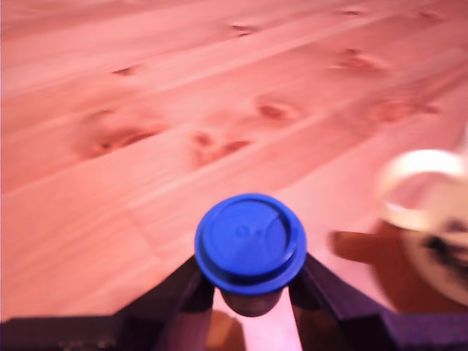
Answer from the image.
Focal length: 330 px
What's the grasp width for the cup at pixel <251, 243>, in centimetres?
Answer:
3.4 cm wide.
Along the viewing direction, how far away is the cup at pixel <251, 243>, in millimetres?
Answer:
102 mm from the camera.
